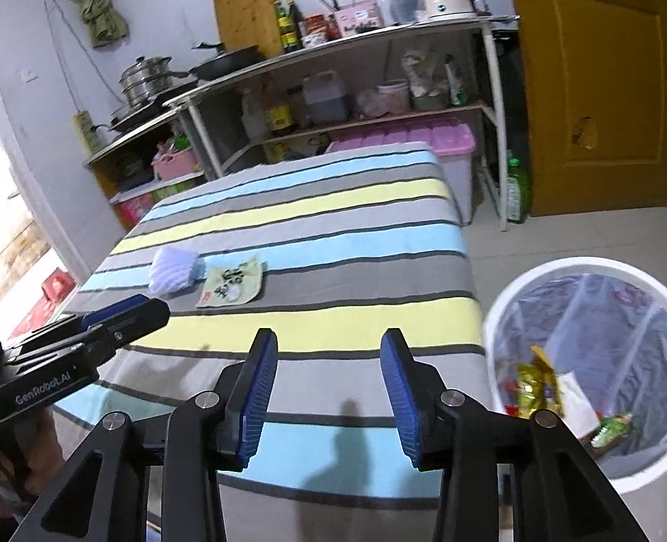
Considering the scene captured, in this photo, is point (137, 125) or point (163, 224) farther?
point (137, 125)

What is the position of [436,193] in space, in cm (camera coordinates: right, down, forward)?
(12.1, -9.1, 36.0)

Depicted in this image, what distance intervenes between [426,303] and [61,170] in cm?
160.5

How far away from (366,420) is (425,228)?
0.202 meters

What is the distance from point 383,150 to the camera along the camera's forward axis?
49.9cm

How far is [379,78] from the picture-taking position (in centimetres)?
117.2

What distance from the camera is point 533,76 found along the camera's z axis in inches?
28.51

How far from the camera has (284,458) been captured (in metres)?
0.172

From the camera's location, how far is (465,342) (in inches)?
8.06

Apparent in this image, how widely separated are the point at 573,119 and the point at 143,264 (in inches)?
49.10

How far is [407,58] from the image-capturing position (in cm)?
89.1

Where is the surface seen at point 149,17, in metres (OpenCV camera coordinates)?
(-0.962, -1.318, 1.078)

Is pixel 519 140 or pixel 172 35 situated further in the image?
pixel 172 35

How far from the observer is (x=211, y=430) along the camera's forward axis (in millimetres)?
70

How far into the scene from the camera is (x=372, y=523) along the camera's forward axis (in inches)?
5.08

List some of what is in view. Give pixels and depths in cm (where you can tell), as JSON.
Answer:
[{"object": "striped tablecloth", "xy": [329, 241], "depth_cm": 34.1}, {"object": "green printed wrapper", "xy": [232, 287], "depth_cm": 32.7}, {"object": "pink-lidded storage box", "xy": [412, 135]}, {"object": "pale purple foam net sleeve", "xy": [174, 269]}, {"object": "metal shelf rack", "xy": [345, 64], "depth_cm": 114.3}]

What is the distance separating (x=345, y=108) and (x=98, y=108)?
1.283 meters
